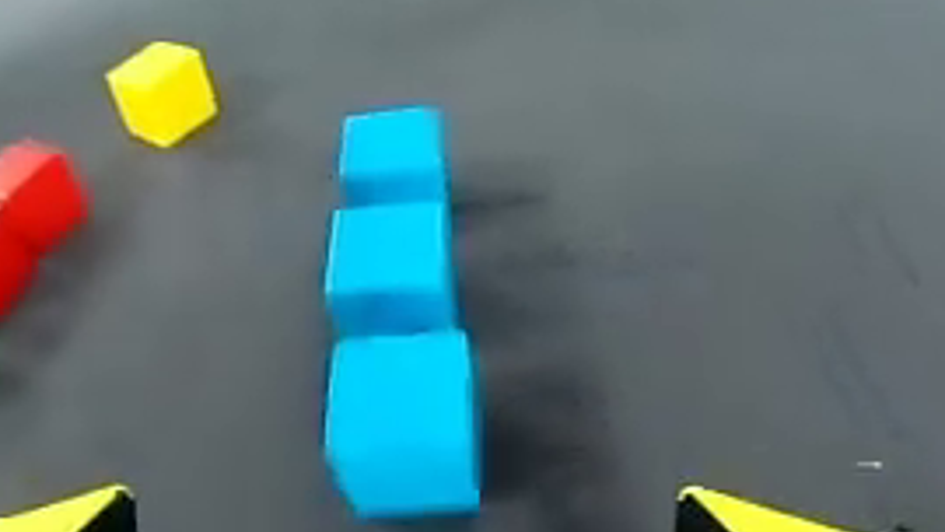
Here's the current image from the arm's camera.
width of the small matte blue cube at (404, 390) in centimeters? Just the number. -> 3.1
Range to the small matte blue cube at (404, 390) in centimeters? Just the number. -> 15.3
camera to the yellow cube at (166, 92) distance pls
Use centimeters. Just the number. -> 28.2
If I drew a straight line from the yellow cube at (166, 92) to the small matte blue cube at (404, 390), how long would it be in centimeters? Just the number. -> 18.7
